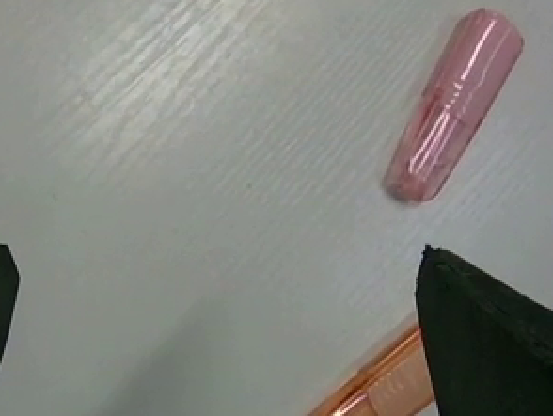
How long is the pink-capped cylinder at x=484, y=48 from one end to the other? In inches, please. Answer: My estimate is 3.4 in.
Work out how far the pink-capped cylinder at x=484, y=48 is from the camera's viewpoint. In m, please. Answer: Approximately 0.298 m.
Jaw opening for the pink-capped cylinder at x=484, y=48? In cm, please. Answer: It's about 2.6 cm across.
